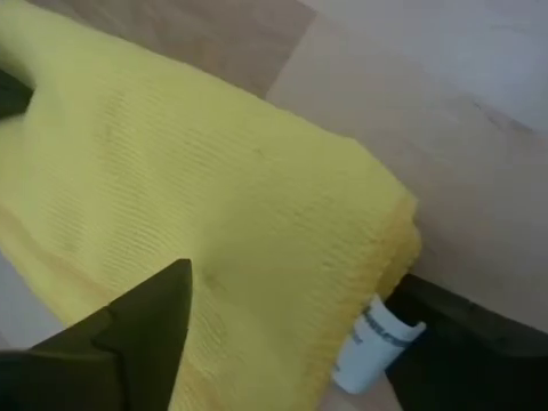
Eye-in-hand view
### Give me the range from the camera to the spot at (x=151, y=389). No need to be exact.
approximately 3 inches

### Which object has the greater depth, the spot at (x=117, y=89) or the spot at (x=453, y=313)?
the spot at (x=117, y=89)

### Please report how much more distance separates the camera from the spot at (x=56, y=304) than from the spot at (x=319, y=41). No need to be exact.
approximately 1 inch

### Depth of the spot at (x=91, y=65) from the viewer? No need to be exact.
approximately 5 inches

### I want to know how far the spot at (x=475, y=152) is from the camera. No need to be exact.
approximately 4 inches

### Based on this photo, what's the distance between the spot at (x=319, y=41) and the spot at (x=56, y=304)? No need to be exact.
approximately 5 inches

